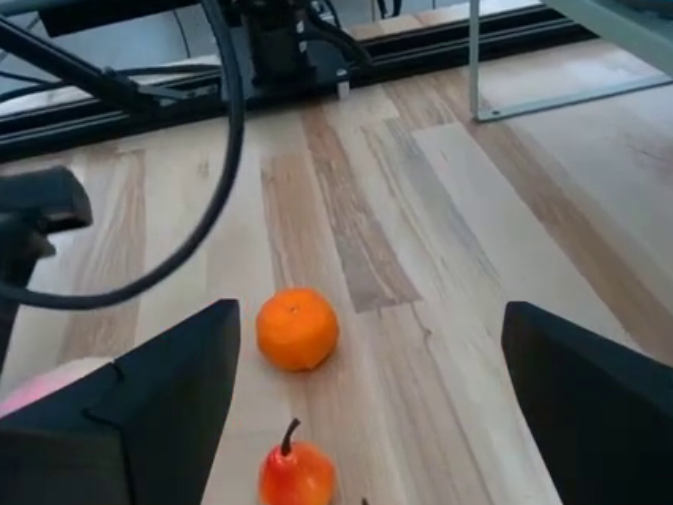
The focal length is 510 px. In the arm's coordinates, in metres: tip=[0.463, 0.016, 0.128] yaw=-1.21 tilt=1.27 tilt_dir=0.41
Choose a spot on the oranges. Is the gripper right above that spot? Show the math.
Oranges: at (297, 329)
Where the gripper would land: below the picture
Gap right in the picture ≈ -0.045 m
Gap up in the picture ≈ 0.100 m
Picture right, in the arm's axes = (cos(yaw), sin(yaw)) = (cos(-1.21), sin(-1.21)) = (0.353, -0.936)
Picture up, in the arm's axes = (-sin(yaw), cos(yaw)) = (0.936, 0.353)
Move = gap right * picture right + gap up * picture up = -0.045 * (0.353, -0.936) + 0.100 * (0.936, 0.353) = (0.078, 0.077) m
Target = tip + move = (0.463, 0.016) + (0.078, 0.077) = (0.541, 0.093) m
Distance to move = sqrt(0.078^2 + 0.077^2) = 0.110 m
Lined up (within 0.02 m)? 0.110 >= 0.02, so no
